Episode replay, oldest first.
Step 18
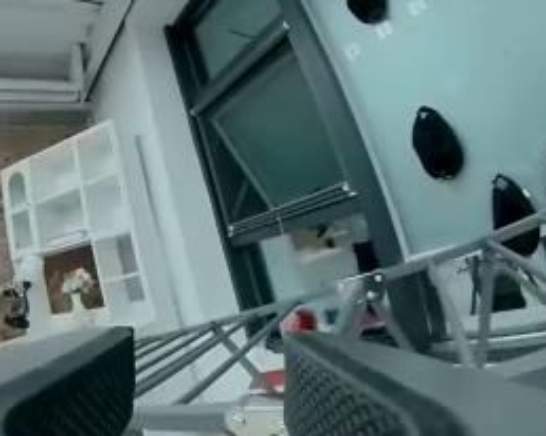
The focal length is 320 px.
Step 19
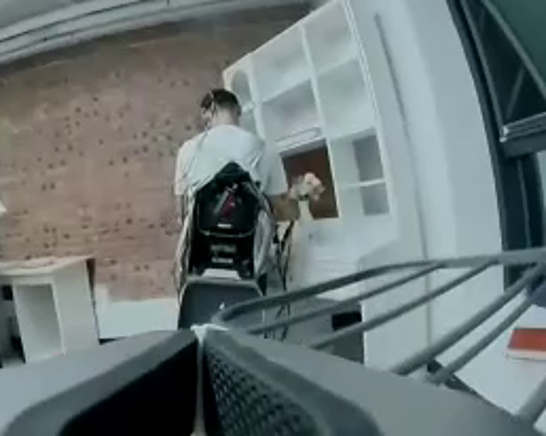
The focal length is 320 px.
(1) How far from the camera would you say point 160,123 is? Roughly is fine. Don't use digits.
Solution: two hundred twenty-four centimetres
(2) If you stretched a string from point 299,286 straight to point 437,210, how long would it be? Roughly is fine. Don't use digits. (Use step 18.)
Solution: ninety-two centimetres
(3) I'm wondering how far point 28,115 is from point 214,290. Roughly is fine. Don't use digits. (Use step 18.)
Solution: two hundred seventeen centimetres
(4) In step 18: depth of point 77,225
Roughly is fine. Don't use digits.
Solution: one hundred eighty-seven centimetres
